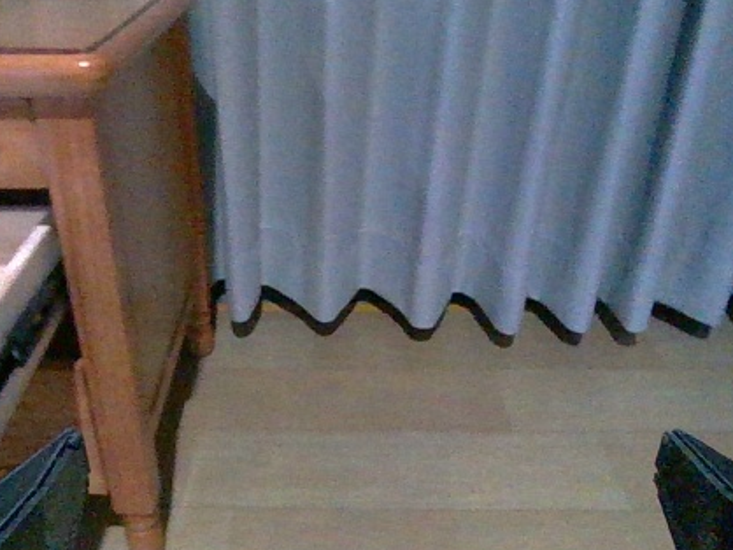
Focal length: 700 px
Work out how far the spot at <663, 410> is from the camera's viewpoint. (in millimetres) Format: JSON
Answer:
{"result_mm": 961}
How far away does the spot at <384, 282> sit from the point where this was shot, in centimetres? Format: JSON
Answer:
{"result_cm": 104}
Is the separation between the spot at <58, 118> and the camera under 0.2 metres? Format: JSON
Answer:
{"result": false}
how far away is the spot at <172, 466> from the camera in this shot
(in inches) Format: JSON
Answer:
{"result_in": 32}
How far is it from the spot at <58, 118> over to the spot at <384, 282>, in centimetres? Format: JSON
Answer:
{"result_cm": 66}
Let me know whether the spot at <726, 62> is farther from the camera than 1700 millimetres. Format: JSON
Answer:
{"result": false}
